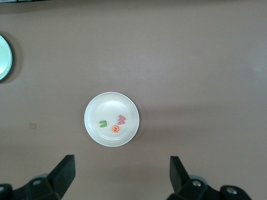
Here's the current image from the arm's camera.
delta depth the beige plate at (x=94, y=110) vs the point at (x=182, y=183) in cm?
approx. 48.5 cm

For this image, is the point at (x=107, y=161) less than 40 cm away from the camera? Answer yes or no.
no

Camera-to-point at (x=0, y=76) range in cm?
approx. 59.5 cm

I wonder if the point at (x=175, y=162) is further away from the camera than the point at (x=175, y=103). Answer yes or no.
no

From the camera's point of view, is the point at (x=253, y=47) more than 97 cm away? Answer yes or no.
no

